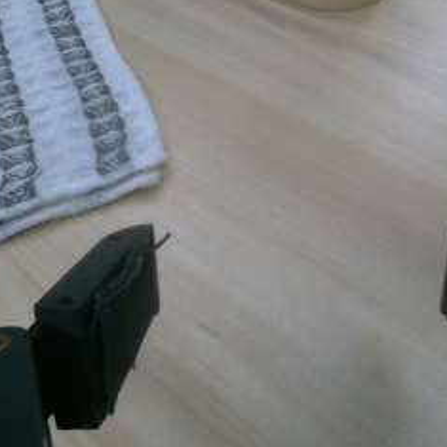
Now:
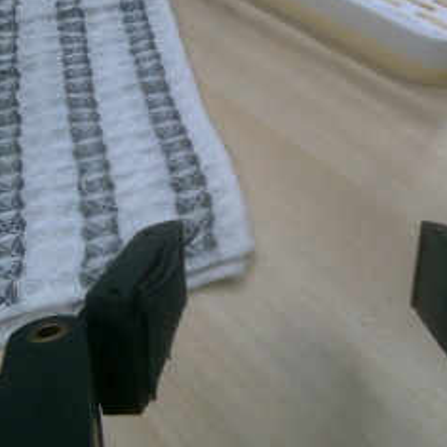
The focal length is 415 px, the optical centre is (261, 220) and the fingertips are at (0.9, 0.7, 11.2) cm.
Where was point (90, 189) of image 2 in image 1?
[4, 125]
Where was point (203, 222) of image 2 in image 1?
[117, 143]
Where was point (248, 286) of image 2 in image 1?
[164, 194]
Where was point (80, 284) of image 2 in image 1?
out of view
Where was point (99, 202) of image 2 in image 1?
[15, 136]
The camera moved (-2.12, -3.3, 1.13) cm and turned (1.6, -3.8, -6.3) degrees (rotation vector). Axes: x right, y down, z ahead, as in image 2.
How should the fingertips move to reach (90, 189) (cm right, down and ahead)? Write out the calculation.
In image 1: (4, 125)
Lens distortion: small
With the camera's turn undone = (4, 125) rotated by (-1.6, 3.8, 6.3) degrees = (53, 115)
Shift in y = 115 - 189 = -74 px
Pixels from centre = 115 - 220 = -105 px
Depth = (focal length * move down - pixels from centre * move ahead) / shift = (415 * (-3.3) - (-105) * 1.13) / (-74) = (-1369.5 - (-118.65)) / (-74) = -1250.85 / (-74) = 16.9 cm
Right of the camera = (x - centre x) * depth / focal length = (90 - 261) * 16.9 / 415 = -7.0 cm
Down from the camera = (y - centre y) * depth / focal length = (189 - 220) * 16.9 / 415 = -1.3 cm
Offset = (right, down, depth) - fingertips = (-7.0, -1.3, 16.9) - (0.9, 0.7, 11.2) = (-7.9, -2.0, 5.7) cm
Between the fingers? no
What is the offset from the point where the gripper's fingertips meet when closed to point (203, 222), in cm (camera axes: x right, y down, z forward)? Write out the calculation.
In image 1: (117, 143)
Lens distortion: small
With the camera's turn undone = (117, 143) rotated by (-1.6, 3.8, 6.3) degrees = (156, 143)
Shift in y = 143 - 222 = -79 px
Pixels from centre = 143 - 220 = -77 px
Depth = (focal length * move down - pixels from centre * move ahead) / shift = (415 * (-3.3) - (-77) * 1.13) / (-79) = (-1369.5 - (-87.01)) / (-79) = -1282.49 / (-79) = 16.2 cm
Right of the camera = (x - centre x) * depth / focal length = (203 - 261) * 16.2 / 415 = -2.3 cm
Down from the camera = (y - centre y) * depth / focal length = (222 - 220) * 16.2 / 415 = 0.1 cm
Offset = (right, down, depth) - fingertips = (-2.3, 0.1, 16.2) - (0.9, 0.7, 11.2) = (-3.2, -0.6, 5.0) cm
Between the fingers? no
